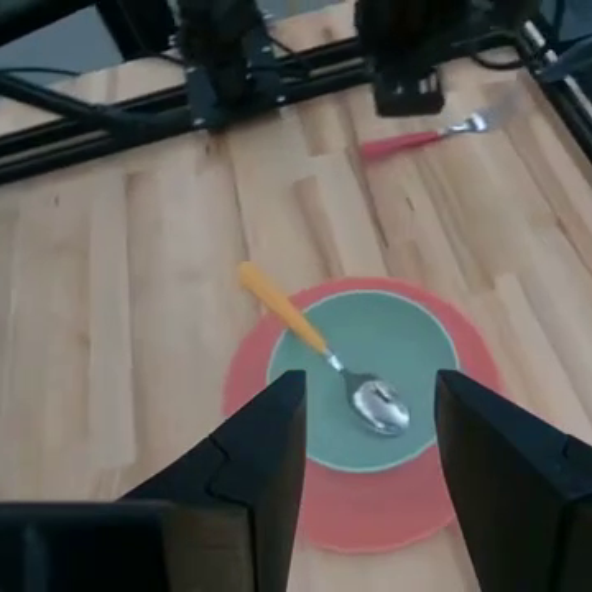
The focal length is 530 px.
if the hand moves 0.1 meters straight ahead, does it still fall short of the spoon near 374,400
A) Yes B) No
A)

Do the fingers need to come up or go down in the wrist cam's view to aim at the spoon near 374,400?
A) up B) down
B)

